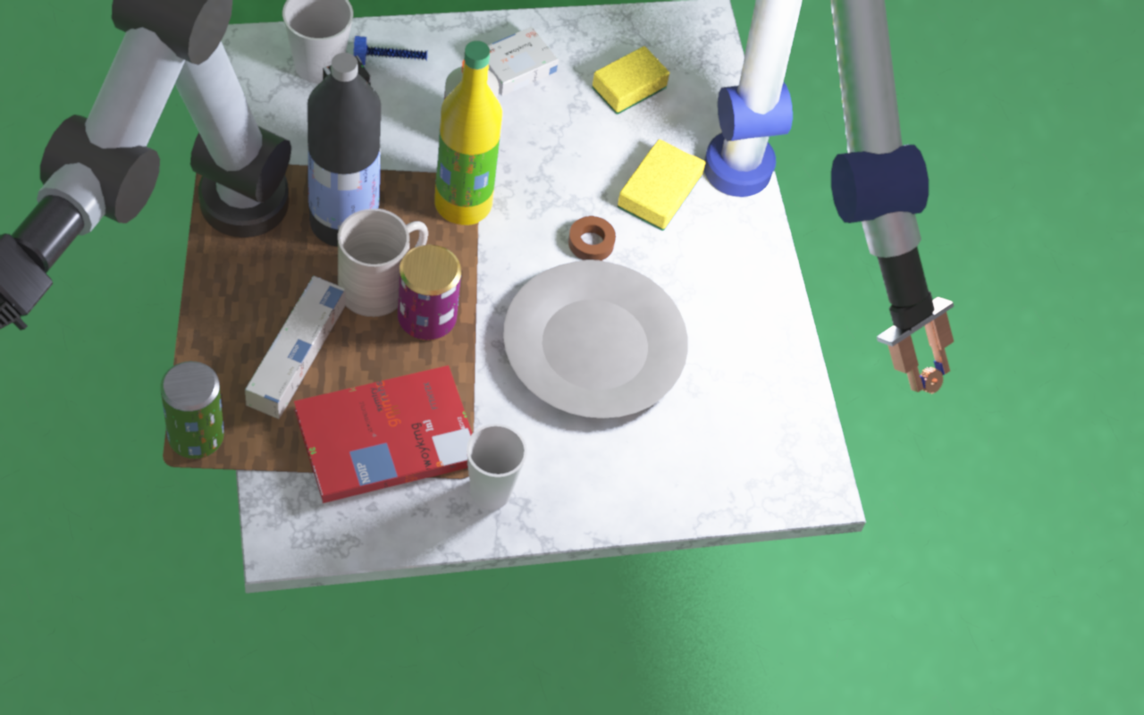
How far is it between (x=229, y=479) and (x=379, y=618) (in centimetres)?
34.0

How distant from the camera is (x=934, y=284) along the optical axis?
3491 millimetres

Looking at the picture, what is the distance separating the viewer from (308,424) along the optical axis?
7.707 feet

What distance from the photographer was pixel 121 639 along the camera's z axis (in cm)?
298.8

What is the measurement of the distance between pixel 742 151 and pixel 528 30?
0.361 meters

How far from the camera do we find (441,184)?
250.2cm

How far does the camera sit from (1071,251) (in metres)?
3.561

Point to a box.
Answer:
(295, 347)

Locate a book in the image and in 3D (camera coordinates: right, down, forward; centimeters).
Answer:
[384,433], at (-22.4, 9.1, 235.3)

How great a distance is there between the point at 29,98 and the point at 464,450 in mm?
1537

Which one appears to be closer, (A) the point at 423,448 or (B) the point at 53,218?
(B) the point at 53,218

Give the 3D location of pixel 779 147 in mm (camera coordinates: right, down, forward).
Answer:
(382, -387, 3620)

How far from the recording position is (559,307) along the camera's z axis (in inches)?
98.20

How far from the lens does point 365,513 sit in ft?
7.610

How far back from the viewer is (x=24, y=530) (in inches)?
120.72

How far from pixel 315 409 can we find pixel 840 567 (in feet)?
3.726

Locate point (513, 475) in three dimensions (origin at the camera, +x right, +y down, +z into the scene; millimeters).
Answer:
(-67, 135, 2258)

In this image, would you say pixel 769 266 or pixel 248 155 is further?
pixel 769 266

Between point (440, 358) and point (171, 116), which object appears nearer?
point (440, 358)
